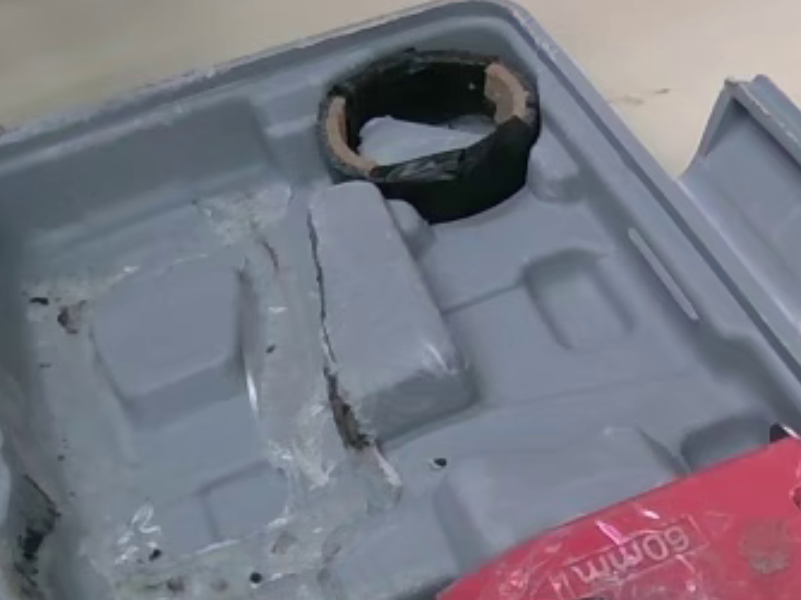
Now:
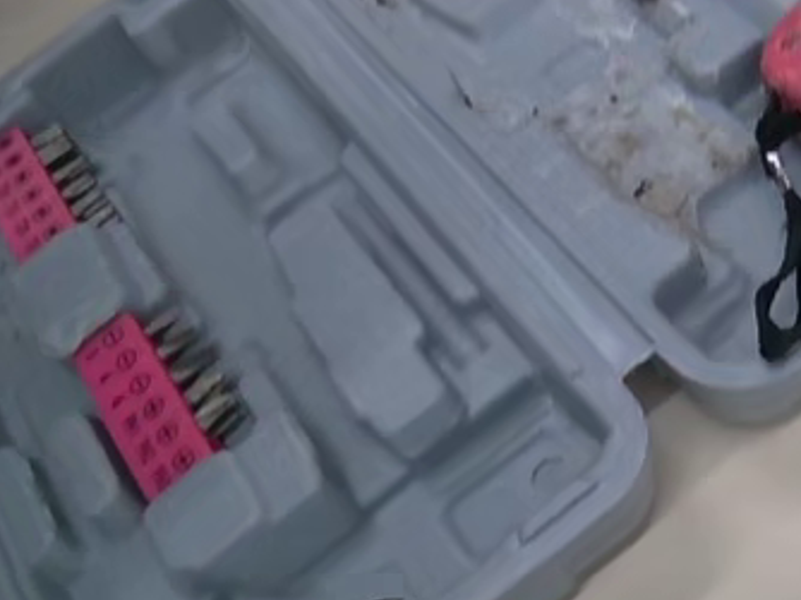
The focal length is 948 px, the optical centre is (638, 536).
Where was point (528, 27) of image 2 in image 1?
[202, 425]
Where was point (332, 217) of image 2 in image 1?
out of view
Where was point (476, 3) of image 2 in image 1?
[162, 365]
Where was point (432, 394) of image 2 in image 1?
out of view
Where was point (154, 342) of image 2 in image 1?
out of view
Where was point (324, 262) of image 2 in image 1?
out of view
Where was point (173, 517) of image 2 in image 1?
out of view
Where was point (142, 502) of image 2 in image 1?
out of view
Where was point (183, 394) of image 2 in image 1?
out of view
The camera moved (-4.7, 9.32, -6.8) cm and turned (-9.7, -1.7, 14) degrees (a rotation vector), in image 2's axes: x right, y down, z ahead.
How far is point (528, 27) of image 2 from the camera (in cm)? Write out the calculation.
Match in image 1: (202, 425)
Lens distortion: small
With the camera's turn undone = (202, 425) rotated by (9.7, 1.7, -14) degrees = (192, 370)
Shift in y = 370 − 27 = 343 px
Pixels from centre = 370 − 536 = -166 px
Depth = (focal length × move down − pixels from centre × move ahead) ÷ shift = (948 × 9.32 − (-166) × (-6.8)) ÷ 343 = (8835.36 − 1128.8) ÷ 343 = 7706.56 ÷ 343 = 22.5 cm
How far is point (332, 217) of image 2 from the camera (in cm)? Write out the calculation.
Match in image 1: out of view, so can't triangulate
Depth by eye ≈ 20.0 cm
